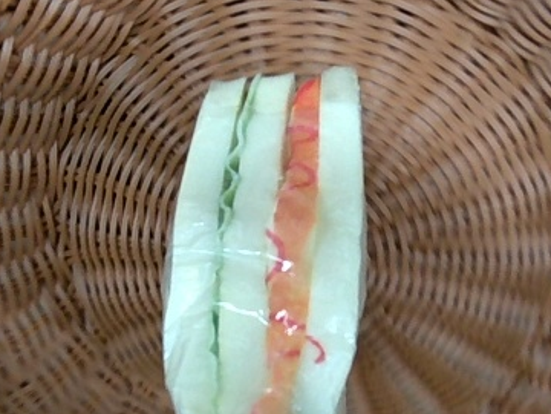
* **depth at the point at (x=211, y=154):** 17 centimetres.
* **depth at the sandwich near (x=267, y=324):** 14 centimetres.
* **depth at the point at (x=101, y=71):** 24 centimetres.
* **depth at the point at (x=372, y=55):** 23 centimetres.
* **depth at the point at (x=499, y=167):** 23 centimetres.
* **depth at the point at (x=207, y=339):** 14 centimetres.
